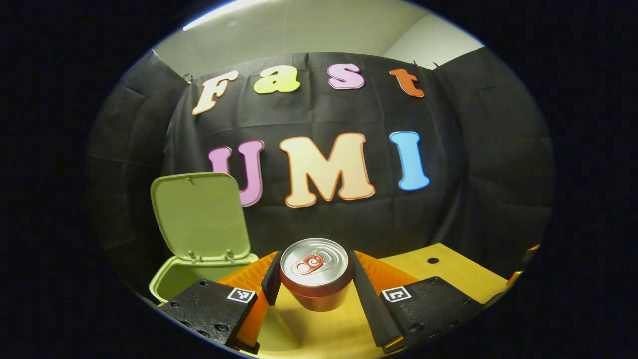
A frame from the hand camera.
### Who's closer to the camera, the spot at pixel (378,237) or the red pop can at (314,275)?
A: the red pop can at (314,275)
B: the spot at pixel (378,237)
A

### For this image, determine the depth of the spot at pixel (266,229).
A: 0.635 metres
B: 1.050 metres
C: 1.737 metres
A

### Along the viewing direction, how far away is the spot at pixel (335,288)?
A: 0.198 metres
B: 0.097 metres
B

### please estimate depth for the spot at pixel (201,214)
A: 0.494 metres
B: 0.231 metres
B

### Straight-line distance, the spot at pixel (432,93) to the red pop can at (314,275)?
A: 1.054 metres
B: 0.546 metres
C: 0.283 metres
A

